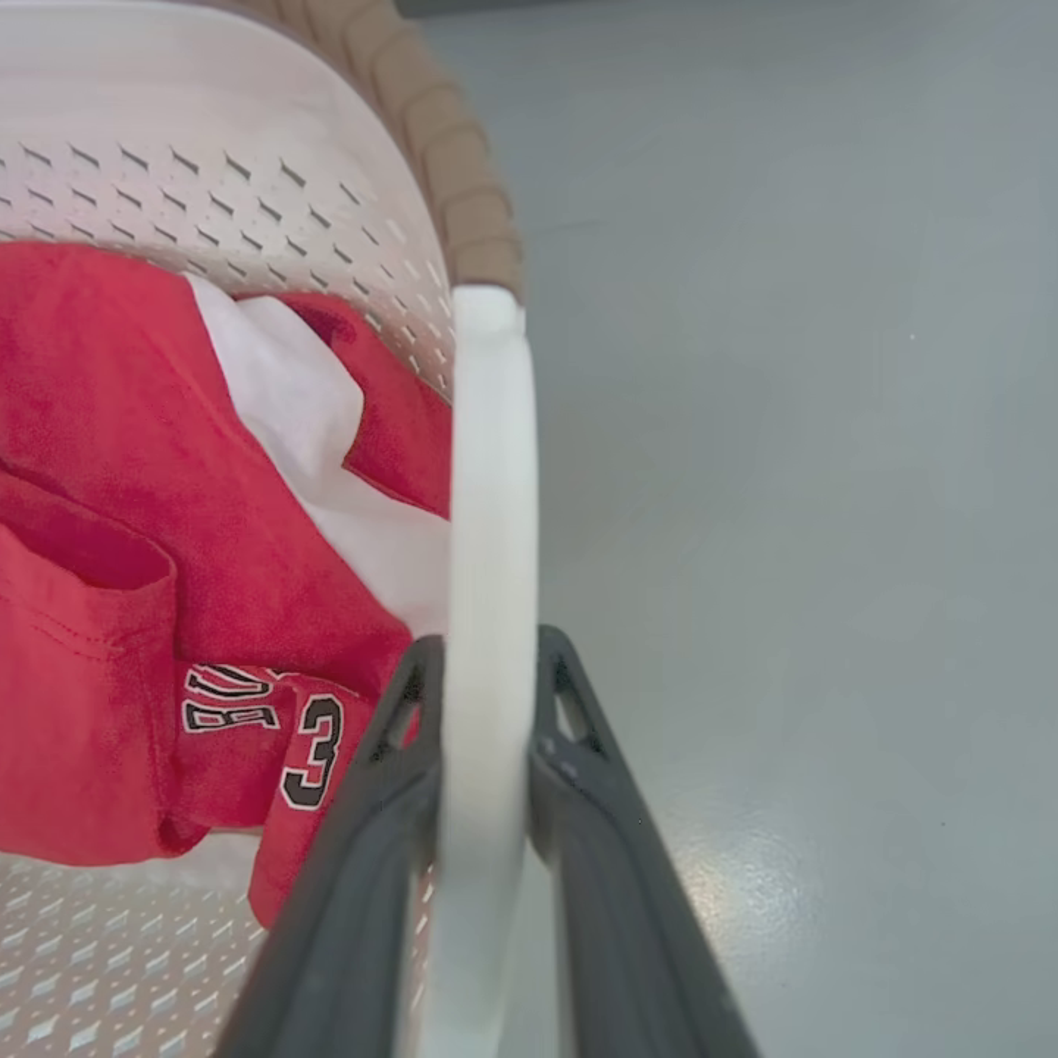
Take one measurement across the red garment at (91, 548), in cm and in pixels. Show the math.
Real span ≈ 15.7 cm
Endpoints: (29, 853), (149, 266)
Span in the image = sqrt((149 - 29)^2 + (853 - 266)^2) = 599 px
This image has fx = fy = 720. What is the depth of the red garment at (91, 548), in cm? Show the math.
Depth = focal length * real span / span in the image = 720 * 15.7 / 599 = 18.9 cm
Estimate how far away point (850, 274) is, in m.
0.22
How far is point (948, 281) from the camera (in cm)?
21.1
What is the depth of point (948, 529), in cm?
21.4
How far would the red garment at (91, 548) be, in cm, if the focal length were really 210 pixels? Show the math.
Depth = focal length * real span / span in the image = 210 * 15.7 / 599 = 5.5 cm
